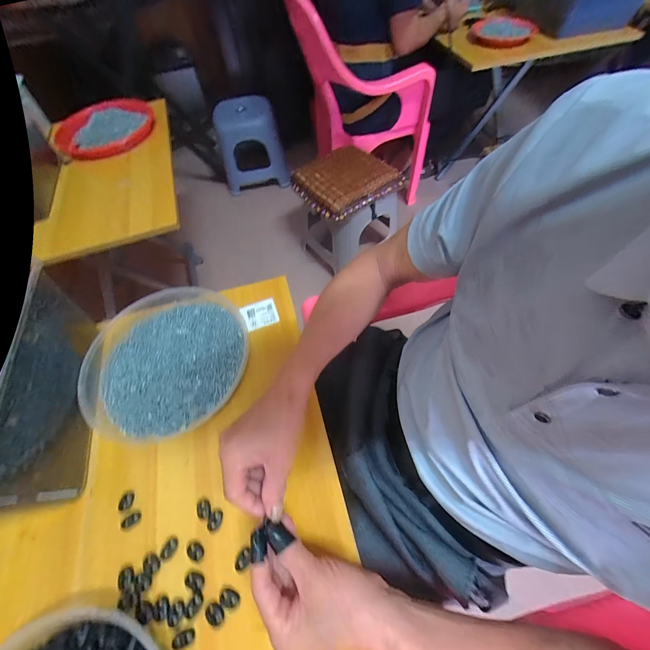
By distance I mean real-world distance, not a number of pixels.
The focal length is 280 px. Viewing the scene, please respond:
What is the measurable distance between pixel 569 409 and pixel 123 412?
47.2 centimetres

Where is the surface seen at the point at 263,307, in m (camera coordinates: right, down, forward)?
(-0.103, -0.029, 0.473)

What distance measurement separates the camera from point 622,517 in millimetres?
189

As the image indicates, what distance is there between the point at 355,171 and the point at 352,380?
0.743 m

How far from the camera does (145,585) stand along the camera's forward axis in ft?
0.993

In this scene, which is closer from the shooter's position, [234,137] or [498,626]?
[498,626]

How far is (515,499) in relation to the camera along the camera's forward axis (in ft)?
0.852

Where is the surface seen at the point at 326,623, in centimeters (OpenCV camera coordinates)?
(0.2, 23.6, 22.4)

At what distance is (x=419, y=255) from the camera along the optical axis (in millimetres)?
336

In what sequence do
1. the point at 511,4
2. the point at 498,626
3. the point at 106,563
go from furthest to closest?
the point at 511,4 → the point at 106,563 → the point at 498,626

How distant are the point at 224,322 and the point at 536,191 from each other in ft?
1.300

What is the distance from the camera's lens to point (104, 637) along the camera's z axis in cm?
26.4

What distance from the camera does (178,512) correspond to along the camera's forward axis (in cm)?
33.5

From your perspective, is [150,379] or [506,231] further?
[150,379]

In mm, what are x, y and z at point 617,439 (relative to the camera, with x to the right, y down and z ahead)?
(187, 73, 182)

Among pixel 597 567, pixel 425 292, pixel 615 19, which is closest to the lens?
pixel 597 567

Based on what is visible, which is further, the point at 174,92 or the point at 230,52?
the point at 174,92

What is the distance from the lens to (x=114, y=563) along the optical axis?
31.5cm

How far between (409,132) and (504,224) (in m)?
1.125

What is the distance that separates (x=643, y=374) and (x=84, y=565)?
1.743 feet

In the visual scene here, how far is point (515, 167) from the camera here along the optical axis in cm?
23.4

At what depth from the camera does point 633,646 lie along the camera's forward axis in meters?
0.256

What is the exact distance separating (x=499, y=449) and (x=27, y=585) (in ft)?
1.686
